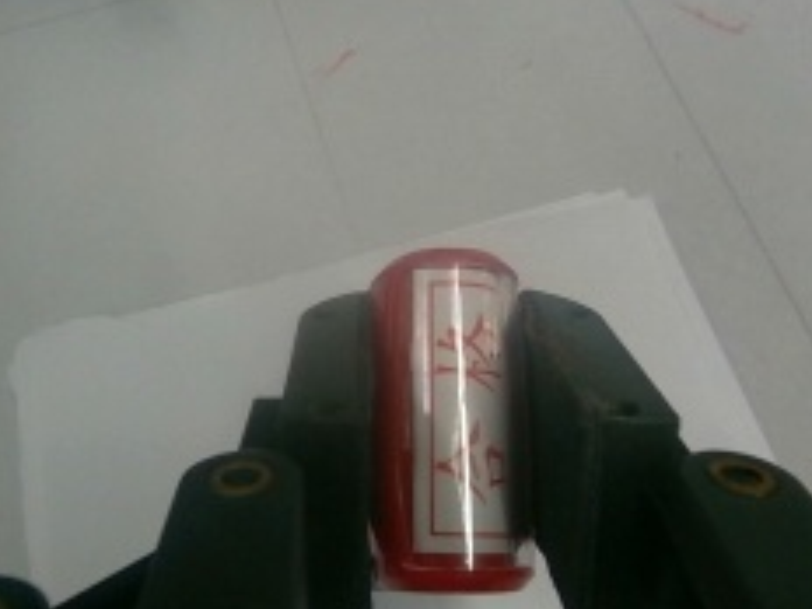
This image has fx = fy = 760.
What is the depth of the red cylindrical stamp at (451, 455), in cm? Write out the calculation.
True size ≈ 4.0 cm
Edge pixels: (448, 249), (453, 589)
Size in the image = √((453 - 448)² + (589 - 249)²) = 340 px
Distance = focal length · true size / size in the image = 760 · 4.0 / 340 = 8.9 cm
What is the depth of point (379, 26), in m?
0.21
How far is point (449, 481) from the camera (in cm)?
8.6
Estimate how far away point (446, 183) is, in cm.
18.8
